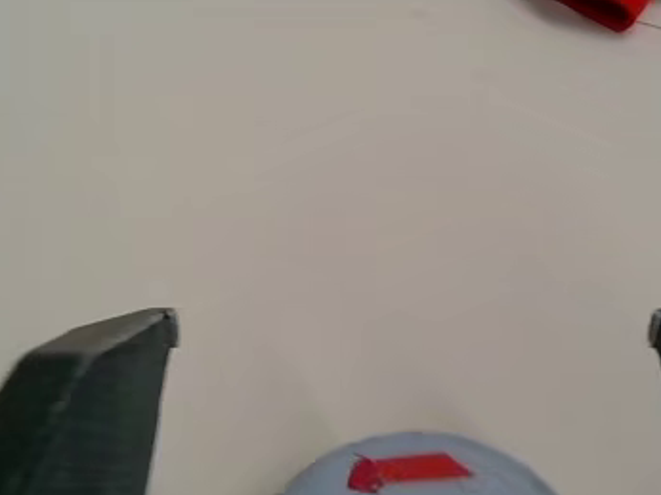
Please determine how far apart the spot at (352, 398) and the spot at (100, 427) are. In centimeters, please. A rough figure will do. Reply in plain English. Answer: The direct distance between the spot at (352, 398) and the spot at (100, 427) works out to 7 centimeters.
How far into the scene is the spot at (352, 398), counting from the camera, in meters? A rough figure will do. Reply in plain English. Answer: The camera is separated from the spot at (352, 398) by 0.13 meters.
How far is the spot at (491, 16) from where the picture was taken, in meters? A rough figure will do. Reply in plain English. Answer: The estimated depth of the spot at (491, 16) from the camera is 0.28 meters.
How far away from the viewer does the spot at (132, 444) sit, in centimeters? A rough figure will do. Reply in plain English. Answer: In camera coordinates, the spot at (132, 444) has a depth of 8 centimeters.
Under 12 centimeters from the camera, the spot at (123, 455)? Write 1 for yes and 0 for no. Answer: 1
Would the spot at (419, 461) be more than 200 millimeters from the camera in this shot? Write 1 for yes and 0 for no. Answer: 0
